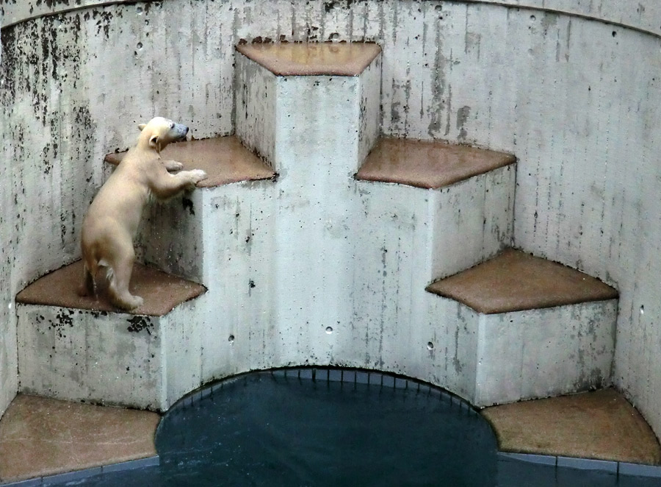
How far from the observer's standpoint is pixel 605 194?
29.8 ft

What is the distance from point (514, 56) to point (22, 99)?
3356 mm

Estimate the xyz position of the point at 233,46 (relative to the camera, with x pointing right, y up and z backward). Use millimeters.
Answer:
(-689, 1402, -9766)

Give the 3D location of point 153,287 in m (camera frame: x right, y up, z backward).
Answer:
(-1.17, -0.29, -9.03)

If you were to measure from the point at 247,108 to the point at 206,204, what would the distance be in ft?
3.33

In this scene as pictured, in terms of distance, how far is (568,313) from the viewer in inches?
354

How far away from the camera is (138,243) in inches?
371

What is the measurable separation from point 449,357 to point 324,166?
154 centimetres

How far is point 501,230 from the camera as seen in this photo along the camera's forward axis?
9703 mm

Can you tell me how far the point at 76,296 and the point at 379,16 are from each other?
117 inches

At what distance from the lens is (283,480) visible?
8.23m

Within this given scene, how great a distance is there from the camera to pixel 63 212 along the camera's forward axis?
918cm

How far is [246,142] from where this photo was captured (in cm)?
973

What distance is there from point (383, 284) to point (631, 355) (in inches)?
68.5

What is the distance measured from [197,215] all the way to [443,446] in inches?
85.9

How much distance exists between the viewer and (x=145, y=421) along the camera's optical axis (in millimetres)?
8711

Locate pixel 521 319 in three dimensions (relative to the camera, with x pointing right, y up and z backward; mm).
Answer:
(1239, -494, -8898)

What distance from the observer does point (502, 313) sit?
884 cm
